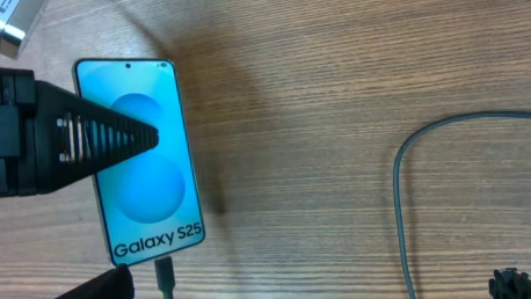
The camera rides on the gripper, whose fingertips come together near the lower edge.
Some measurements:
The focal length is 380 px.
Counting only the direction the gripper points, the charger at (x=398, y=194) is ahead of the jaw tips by 16.9cm.
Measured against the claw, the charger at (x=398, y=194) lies right.
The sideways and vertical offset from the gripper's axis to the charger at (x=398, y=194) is 6.1cm right and 7.3cm down.
